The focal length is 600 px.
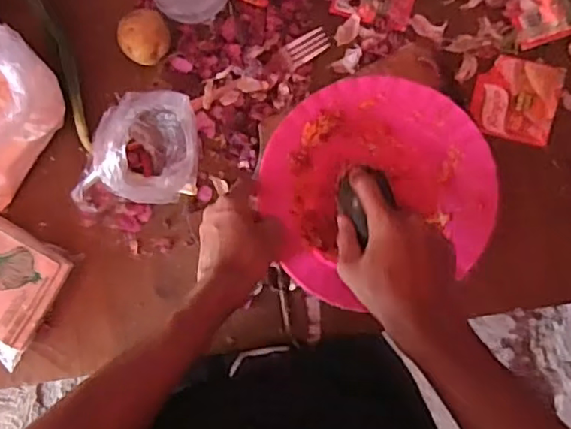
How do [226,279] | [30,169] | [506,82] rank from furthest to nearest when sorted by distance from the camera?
[506,82] > [30,169] > [226,279]

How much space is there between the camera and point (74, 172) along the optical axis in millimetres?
596

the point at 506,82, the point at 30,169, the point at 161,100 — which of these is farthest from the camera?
the point at 506,82

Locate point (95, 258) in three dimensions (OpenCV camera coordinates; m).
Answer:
(-0.201, 0.046, 0.603)

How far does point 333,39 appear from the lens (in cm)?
63.9

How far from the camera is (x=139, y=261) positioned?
0.618 m

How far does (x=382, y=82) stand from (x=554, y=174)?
0.681 feet

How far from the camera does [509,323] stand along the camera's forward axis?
145.5 cm

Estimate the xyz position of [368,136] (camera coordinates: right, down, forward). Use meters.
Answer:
(0.076, -0.077, 0.621)

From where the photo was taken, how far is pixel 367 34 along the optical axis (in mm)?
644

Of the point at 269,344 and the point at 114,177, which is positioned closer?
the point at 114,177

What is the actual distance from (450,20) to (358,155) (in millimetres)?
169

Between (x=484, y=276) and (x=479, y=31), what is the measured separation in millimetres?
247

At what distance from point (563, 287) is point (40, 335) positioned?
21.40 inches

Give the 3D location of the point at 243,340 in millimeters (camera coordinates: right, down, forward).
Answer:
(-47, 132, 624)

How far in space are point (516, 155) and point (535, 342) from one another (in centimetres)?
94.6

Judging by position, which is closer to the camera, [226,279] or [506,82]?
[226,279]

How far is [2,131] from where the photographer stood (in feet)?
1.610

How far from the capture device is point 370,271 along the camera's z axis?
0.518m

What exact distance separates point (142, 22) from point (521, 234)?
17.26 inches

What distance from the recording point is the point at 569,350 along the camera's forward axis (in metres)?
1.476

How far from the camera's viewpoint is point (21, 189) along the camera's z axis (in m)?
0.592

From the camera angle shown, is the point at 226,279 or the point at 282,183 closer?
the point at 226,279
